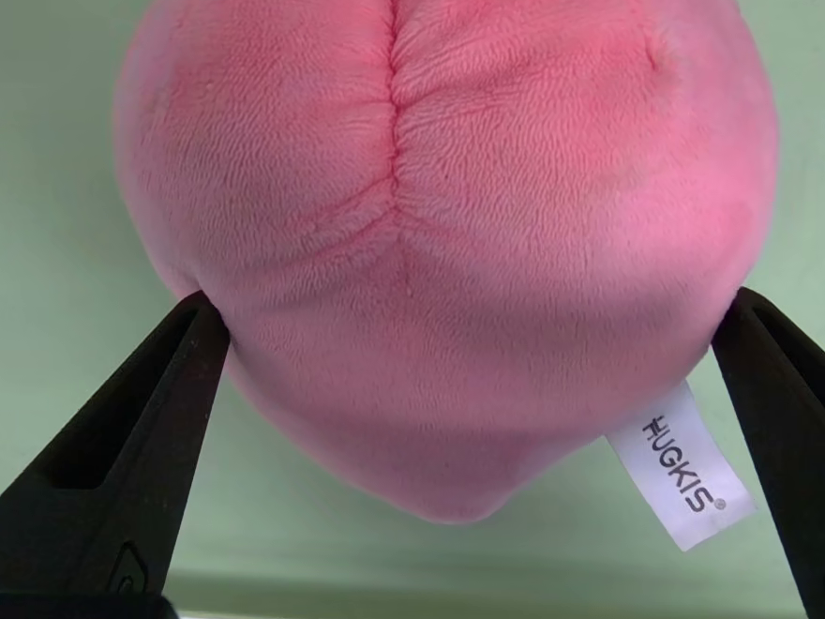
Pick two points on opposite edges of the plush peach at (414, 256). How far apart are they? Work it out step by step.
Real size ~ 9.8 cm
Edge pixels: (150, 256), (757, 256)
Size in the image = 757 - 150 = 607 px
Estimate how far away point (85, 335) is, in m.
0.179
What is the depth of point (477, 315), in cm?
8.9
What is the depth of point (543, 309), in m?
0.087
